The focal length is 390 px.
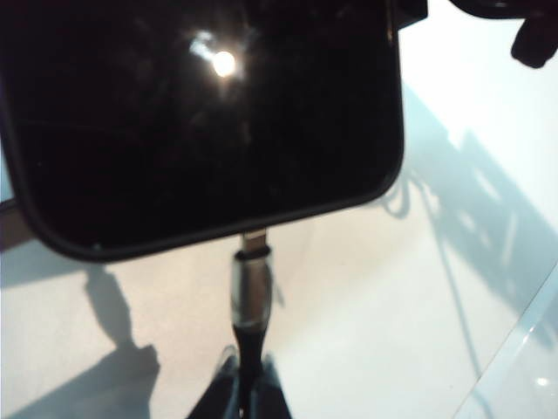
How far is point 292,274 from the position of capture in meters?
0.194

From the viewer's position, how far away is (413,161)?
26.6 cm

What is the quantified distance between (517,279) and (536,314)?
29mm

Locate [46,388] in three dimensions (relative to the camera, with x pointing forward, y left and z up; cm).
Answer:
(13.1, 8.0, -5.9)

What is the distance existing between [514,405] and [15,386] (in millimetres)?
276

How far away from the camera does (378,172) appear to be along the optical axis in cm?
9.0

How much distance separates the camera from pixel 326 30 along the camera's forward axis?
8.0cm

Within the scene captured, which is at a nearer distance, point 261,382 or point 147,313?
point 261,382

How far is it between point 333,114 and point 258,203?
2.5cm

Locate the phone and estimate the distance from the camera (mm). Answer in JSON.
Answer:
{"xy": [201, 114], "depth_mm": 71}

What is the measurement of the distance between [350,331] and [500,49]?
1.059 ft

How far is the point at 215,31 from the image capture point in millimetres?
71

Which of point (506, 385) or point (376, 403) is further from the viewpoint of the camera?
point (506, 385)

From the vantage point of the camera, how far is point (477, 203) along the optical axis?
0.956ft

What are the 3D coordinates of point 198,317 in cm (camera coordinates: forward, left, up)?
(16.4, 3.6, -4.4)

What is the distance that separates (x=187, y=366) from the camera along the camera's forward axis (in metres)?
0.157

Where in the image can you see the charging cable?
[250, 292]

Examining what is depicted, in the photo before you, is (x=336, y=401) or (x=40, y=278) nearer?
(x=40, y=278)

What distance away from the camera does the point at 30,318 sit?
0.134 metres
